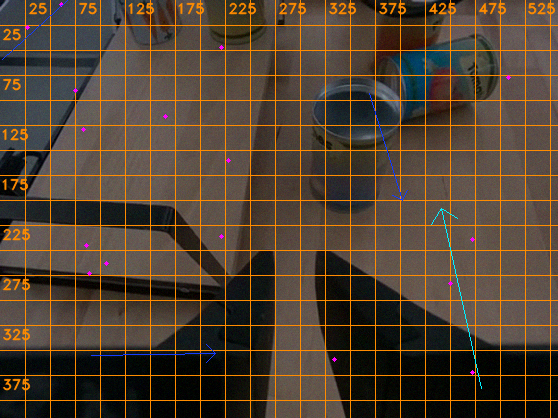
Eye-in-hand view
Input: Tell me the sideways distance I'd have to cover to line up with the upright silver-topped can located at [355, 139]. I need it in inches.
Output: 2.2 inches right
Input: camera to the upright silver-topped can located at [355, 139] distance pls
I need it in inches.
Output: 10.6 inches
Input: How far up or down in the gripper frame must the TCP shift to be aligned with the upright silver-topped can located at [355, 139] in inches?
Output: 0.3 inches up
